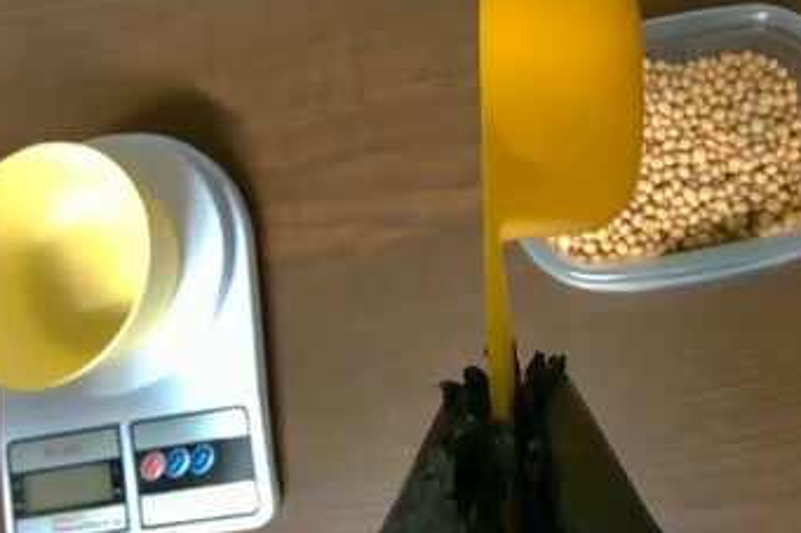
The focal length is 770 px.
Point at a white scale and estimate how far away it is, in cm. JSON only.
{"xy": [130, 430], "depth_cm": 40.4}
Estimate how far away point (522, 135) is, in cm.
10.6
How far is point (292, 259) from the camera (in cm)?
43.4
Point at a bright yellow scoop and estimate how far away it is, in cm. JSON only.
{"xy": [562, 66], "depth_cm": 10.7}
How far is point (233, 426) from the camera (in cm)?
39.6
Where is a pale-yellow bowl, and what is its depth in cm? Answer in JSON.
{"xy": [43, 259], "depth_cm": 40.7}
